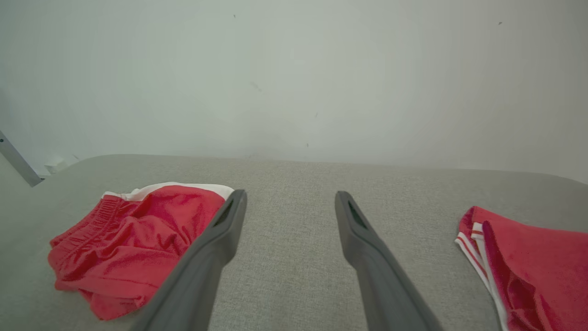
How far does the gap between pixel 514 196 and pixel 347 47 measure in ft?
1.360

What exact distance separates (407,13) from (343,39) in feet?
0.442

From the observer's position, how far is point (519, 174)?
1.161 ft

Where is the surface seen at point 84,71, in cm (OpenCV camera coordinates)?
(-65.6, -29.3, 68.6)

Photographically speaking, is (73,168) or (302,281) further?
(73,168)

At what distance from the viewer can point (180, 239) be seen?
0.220 m

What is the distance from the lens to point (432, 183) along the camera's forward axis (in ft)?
1.099

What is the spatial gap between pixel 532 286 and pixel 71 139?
4.277 feet

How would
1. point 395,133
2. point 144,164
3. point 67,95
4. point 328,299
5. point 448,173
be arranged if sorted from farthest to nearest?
point 67,95
point 395,133
point 144,164
point 448,173
point 328,299

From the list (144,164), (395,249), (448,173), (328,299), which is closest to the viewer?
(328,299)

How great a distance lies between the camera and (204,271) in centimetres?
6.8

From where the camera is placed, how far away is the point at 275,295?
204mm

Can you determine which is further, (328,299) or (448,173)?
(448,173)

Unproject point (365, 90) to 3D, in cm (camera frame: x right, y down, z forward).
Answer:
(18.0, -18.2, 55.1)

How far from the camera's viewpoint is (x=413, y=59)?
49.2 cm

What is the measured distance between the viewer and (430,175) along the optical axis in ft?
1.174

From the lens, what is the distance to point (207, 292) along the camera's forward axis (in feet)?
0.218

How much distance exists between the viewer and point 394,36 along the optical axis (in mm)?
476

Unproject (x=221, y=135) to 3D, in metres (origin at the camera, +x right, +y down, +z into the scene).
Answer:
(-0.226, -0.091, 0.717)

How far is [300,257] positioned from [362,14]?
492 mm

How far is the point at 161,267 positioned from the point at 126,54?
2.258 ft

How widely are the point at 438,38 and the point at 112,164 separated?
747 mm

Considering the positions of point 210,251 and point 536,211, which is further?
point 536,211
